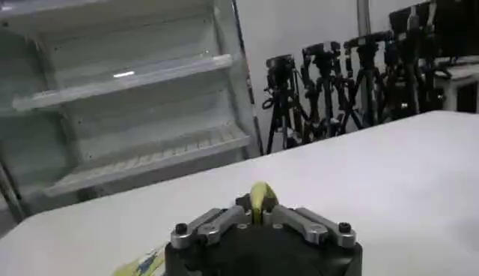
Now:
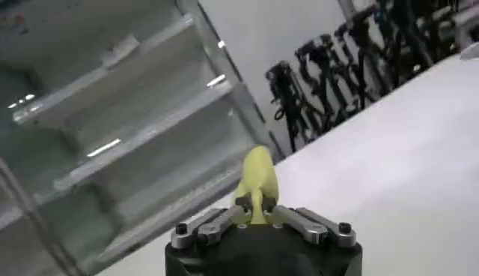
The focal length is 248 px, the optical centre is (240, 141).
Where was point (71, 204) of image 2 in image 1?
[27, 127]
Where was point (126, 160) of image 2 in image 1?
[99, 99]
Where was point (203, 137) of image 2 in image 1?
[186, 101]
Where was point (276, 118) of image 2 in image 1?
[264, 106]
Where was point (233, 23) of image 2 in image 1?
out of view
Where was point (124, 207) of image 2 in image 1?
[84, 145]
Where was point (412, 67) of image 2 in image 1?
[401, 102]
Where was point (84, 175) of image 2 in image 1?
[50, 101]
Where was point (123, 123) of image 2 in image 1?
[107, 59]
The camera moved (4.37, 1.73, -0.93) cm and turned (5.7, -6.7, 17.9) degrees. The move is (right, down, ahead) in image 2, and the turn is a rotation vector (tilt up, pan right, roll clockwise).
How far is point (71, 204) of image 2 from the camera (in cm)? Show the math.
Same point in image 1: (27, 127)
Lens distortion: small
With the camera's turn undone = (27, 127) rotated by (-5.7, 6.7, -17.9) degrees = (80, 208)
Disparity in x = 80 - 71 = 9 px, too small to triangulate
Depth ≈ 112.5 cm
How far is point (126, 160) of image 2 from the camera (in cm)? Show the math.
Same point in image 1: (99, 99)
Lens distortion: small
With the camera's turn undone = (99, 99) rotated by (-5.7, 6.7, -17.9) degrees = (133, 163)
Disparity in x = 133 - 126 = 7 px, too small to triangulate
Depth ≈ 140.7 cm
